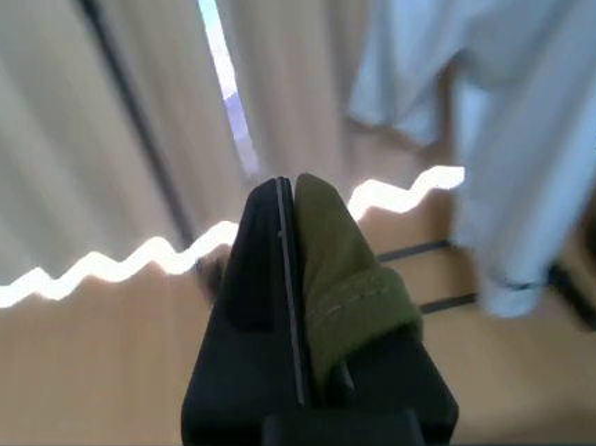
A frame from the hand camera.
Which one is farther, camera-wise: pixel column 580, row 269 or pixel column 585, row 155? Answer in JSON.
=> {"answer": "pixel column 580, row 269"}
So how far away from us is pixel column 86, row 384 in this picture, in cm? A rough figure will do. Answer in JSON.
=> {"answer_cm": 103}
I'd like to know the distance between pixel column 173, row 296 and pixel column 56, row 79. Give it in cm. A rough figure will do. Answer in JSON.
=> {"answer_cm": 58}
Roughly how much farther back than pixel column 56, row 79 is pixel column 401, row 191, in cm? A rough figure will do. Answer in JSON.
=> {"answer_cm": 39}
